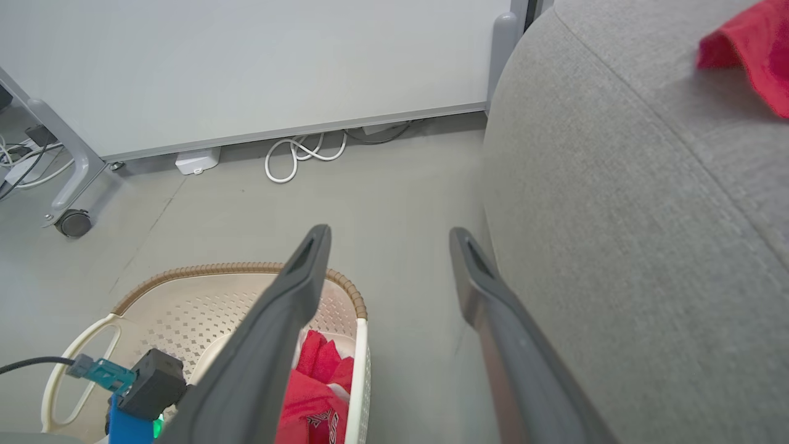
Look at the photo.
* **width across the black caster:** 6.5cm
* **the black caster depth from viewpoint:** 62.7cm
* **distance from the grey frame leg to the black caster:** 14.0cm
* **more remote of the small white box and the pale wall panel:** the small white box
